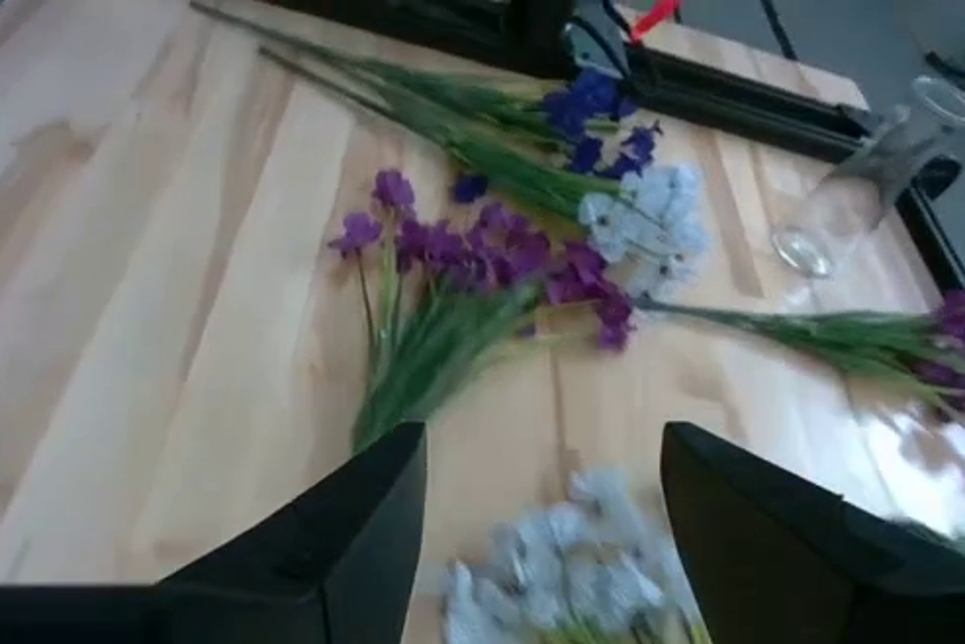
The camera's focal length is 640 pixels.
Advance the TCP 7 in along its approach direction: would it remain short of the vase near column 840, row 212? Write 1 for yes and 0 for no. 1
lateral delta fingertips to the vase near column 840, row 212 Right 0.236 m
